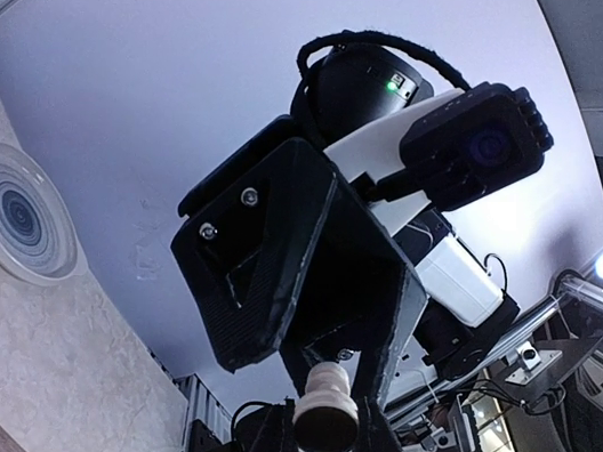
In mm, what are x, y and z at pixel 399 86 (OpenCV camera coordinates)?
(58, -84, 227)

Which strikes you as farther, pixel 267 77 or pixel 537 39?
pixel 537 39

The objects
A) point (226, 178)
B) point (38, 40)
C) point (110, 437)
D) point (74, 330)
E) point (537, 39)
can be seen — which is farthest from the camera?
point (537, 39)

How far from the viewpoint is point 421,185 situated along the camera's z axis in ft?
0.50

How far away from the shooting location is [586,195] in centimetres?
71.0

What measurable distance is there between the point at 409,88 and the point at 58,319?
1.378ft

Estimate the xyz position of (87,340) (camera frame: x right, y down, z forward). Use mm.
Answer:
(-257, 137, 425)

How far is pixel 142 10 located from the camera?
1.751 feet

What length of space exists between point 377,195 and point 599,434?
335.1 centimetres

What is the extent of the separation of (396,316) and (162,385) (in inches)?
20.15

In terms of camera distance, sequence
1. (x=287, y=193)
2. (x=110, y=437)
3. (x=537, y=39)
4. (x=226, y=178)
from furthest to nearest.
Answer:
1. (x=537, y=39)
2. (x=110, y=437)
3. (x=226, y=178)
4. (x=287, y=193)

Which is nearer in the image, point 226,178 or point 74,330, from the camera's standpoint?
point 226,178

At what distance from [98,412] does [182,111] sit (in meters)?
0.43

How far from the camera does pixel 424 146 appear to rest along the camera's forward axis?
144 mm

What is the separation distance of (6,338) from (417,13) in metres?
0.72

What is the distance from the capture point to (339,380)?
9.8cm

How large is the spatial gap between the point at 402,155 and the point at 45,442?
1.168 feet

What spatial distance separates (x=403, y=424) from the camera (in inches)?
29.12

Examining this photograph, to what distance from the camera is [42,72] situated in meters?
0.53

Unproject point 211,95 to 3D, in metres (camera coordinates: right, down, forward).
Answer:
(-0.136, -0.196, 0.578)

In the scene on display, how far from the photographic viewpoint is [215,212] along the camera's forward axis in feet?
0.47

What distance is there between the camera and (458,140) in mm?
137

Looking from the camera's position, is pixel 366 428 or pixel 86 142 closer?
pixel 366 428
